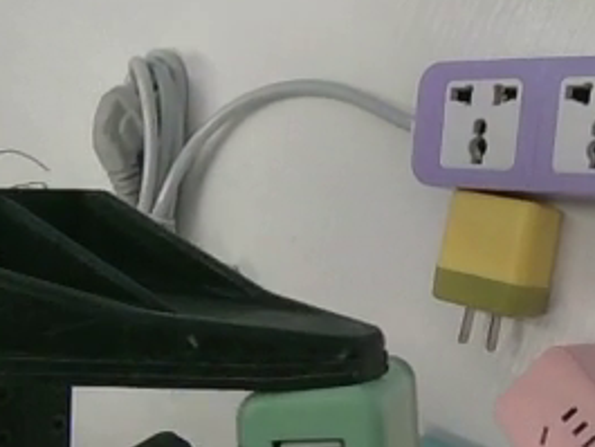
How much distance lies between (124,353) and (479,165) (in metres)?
0.219

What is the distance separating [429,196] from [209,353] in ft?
0.833

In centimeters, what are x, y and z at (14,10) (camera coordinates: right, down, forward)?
(-18.1, -13.6, 62.4)

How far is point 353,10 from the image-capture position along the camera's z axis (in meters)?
0.423

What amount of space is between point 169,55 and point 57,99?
0.115 m

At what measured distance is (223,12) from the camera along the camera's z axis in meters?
0.485

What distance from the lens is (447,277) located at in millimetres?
345

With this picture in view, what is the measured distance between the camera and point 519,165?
0.323 m

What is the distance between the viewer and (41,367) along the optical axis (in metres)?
0.141

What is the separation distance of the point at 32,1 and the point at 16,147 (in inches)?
3.67

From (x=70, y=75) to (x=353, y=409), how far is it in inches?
18.65

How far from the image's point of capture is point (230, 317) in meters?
0.151

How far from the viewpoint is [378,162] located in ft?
1.336

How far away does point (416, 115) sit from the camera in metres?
0.357

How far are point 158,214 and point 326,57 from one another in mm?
122

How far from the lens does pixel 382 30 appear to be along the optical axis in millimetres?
410

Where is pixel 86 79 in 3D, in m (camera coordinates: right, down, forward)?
(-0.124, -0.084, 0.565)

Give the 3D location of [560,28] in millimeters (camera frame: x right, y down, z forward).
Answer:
(104, -77, 349)
